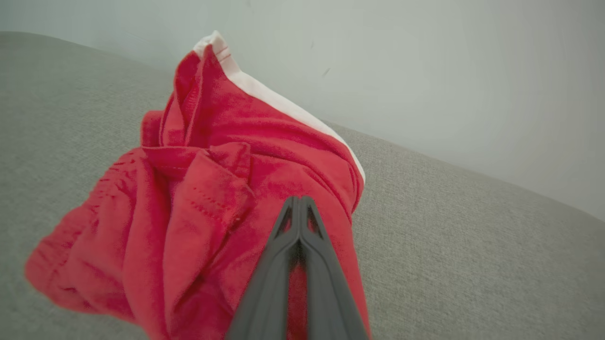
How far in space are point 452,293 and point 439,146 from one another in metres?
0.312

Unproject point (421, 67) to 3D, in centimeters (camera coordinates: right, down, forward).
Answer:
(17.7, -15.2, 33.8)

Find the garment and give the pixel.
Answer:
[212, 203]

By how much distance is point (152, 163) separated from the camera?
133 mm

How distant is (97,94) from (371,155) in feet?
1.002

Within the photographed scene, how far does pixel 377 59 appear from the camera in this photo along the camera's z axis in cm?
35.2

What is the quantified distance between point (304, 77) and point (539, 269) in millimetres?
387

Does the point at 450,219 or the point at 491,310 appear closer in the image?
the point at 491,310

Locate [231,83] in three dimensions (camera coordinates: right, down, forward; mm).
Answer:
(-46, -57, 153)

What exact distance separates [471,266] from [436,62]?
281mm

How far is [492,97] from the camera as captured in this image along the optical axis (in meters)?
0.332

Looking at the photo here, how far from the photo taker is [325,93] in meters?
0.415

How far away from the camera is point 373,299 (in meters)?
0.146

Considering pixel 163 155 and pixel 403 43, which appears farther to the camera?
pixel 403 43

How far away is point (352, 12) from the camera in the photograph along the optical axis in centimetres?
32.2

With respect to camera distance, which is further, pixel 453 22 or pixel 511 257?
pixel 453 22

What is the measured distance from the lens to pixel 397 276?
0.525 feet

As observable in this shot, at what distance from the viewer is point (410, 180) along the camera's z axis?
0.795 ft
